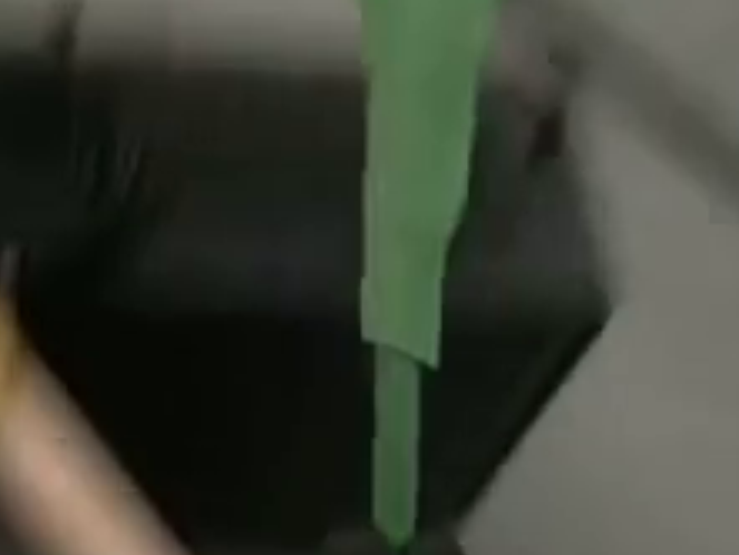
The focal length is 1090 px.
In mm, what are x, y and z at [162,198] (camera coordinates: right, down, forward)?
(-142, -53, 740)

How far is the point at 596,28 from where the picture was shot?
5.889ft

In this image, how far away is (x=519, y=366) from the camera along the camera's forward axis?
2.620ft

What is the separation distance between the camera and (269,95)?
31.96 inches

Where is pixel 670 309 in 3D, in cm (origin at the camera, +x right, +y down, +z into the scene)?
(40.3, 4.6, 148.7)

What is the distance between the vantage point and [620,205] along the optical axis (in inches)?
62.24

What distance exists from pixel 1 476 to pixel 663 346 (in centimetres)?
123.6

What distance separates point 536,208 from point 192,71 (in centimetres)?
27.2

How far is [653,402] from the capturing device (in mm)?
1390

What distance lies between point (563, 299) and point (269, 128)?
0.796 ft

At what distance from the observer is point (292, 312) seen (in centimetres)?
70.9

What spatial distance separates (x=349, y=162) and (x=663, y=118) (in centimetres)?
103.7

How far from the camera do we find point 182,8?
1.628 meters

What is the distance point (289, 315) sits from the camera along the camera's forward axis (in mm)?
711

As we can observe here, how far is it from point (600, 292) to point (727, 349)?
75.7cm

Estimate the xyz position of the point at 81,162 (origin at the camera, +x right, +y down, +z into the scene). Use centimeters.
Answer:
(-19.9, -7.9, 74.4)

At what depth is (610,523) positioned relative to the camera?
4.174ft
